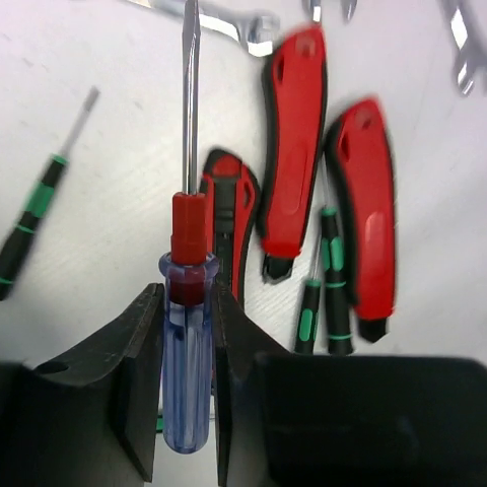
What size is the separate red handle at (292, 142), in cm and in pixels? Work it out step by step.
Physical size ≈ 13.4 cm
Edges: (288, 259), (296, 33)
Size in the image = sqrt((296 - 288)^2 + (259 - 33)^2) = 226 px
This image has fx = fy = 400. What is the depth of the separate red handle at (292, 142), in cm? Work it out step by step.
Distance = focal length * physical size / size in the image = 400 * 13.4 / 226 = 23.7 cm
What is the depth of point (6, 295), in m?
0.254
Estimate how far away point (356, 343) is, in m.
0.270
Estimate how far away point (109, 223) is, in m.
0.254
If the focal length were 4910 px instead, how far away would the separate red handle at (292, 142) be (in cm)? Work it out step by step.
Distance = focal length * physical size / size in the image = 4910 * 13.4 / 226 = 291.1 cm
